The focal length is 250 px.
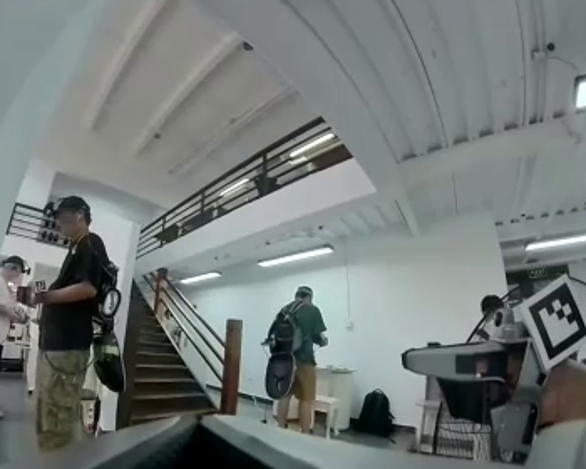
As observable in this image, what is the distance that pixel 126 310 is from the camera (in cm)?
178.3

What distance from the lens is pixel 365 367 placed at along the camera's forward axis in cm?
310.3

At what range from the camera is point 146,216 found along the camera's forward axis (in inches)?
242.08

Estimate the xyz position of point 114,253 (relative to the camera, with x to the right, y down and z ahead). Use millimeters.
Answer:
(-1735, 126, 2071)

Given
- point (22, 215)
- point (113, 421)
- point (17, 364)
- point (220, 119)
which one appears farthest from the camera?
point (220, 119)

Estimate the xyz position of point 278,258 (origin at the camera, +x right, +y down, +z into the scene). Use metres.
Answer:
(-0.202, 0.355, 3.826)

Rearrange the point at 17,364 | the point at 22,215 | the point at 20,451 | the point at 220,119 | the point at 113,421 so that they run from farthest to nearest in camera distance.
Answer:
the point at 220,119
the point at 22,215
the point at 17,364
the point at 113,421
the point at 20,451

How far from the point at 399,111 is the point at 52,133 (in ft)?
20.635

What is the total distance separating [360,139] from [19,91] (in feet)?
6.658

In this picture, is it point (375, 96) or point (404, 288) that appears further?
point (404, 288)

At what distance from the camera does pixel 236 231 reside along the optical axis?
11.212ft

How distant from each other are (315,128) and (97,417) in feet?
13.784

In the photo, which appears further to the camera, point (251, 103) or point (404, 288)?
point (251, 103)

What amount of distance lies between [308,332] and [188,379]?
184.2cm

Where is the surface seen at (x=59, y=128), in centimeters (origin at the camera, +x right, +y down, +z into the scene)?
(-483.2, -279.4, 399.8)

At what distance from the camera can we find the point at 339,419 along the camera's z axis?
104.17 inches

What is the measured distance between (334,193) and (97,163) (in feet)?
17.872

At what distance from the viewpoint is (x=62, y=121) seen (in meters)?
4.077

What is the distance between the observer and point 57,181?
417.8cm

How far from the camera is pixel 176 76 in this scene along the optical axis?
14.163ft

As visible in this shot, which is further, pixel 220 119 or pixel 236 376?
pixel 220 119

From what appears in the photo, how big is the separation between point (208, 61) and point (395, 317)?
198.49 inches

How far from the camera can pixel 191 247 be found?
3.925 m
